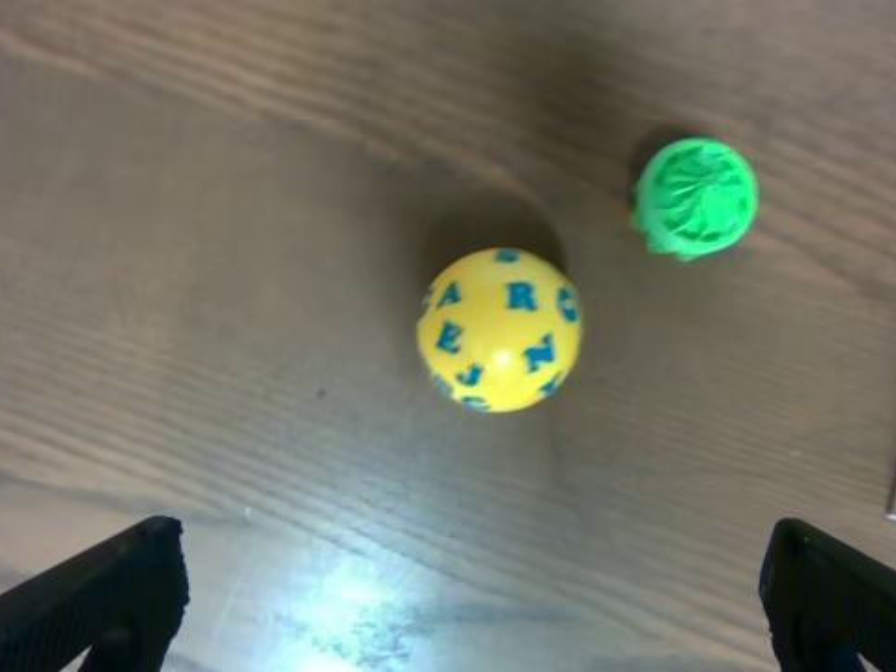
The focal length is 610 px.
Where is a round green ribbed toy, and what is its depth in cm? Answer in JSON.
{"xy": [695, 187], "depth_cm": 26.6}
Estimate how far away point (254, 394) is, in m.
0.28
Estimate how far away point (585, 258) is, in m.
0.29
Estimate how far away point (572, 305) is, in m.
0.23
